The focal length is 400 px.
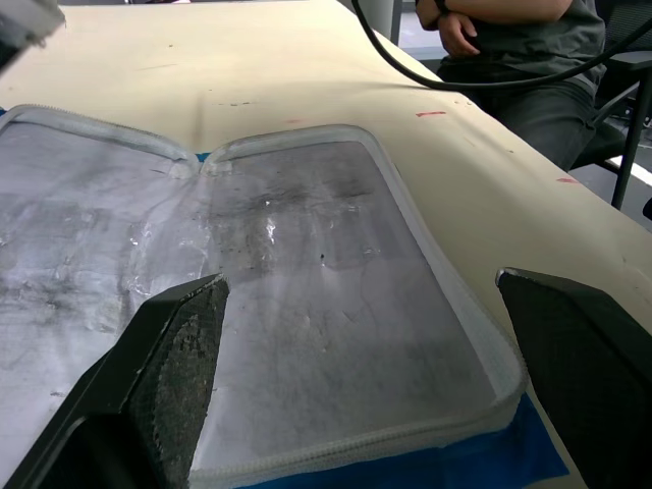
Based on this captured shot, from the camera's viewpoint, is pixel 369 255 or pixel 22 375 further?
pixel 369 255

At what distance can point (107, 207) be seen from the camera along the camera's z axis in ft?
0.470

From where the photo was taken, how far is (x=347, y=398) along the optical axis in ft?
0.309

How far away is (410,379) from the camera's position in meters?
0.096

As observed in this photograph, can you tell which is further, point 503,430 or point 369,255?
point 369,255

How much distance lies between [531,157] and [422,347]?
0.140 m

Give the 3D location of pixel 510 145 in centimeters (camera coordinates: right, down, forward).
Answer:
(9.5, -5.1, 20.8)

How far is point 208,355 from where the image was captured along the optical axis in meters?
0.083

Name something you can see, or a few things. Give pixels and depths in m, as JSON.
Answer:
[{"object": "seated person", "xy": [509, 52], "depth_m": 0.863}]

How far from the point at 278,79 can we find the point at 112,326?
23.3cm

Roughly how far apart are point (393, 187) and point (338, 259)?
0.159 ft

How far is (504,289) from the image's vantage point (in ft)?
0.310

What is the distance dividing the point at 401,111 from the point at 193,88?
143mm

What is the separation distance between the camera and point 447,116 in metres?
0.240

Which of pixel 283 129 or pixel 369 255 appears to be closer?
pixel 369 255

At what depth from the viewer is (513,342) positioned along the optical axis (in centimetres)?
10.1

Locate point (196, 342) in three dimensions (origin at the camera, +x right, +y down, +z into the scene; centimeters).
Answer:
(-2.5, 1.9, 7.7)

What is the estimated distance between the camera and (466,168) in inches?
7.24
